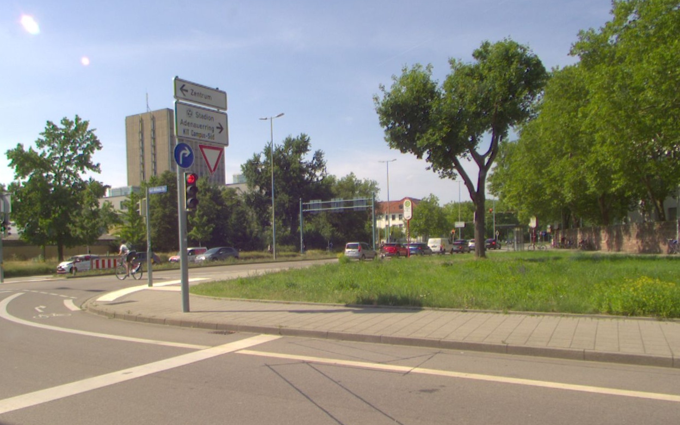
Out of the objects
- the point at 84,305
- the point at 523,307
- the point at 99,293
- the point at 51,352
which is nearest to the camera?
the point at 51,352

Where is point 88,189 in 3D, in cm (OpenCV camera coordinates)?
(-2524, -232, 5142)

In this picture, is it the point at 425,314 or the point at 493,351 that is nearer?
the point at 493,351

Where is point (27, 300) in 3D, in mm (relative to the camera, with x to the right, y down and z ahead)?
(-9700, 2592, 15504)

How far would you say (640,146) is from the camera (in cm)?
3876

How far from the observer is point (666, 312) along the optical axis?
32.6 ft

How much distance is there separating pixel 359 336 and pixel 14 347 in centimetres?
582

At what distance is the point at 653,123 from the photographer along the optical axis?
33286 mm

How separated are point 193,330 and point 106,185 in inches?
1933

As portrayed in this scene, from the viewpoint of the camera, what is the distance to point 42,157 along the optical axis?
50.0 meters

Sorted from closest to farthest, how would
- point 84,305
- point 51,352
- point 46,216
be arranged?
point 51,352 < point 84,305 < point 46,216

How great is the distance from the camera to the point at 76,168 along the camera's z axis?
53.5 meters

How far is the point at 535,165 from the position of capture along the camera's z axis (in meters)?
49.0

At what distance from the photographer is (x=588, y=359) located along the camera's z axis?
766cm

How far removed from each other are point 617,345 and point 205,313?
7973mm

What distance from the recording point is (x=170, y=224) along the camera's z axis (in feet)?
219

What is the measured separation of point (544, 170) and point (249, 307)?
42.1m

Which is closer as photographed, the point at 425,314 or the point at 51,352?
the point at 51,352

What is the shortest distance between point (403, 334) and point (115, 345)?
4932mm

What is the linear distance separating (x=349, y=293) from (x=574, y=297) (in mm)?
5298

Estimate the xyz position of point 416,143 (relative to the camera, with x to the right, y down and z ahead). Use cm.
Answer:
(369, -321, 2730)

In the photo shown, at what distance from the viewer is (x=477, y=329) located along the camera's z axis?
31.1 ft

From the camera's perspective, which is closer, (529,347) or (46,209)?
(529,347)
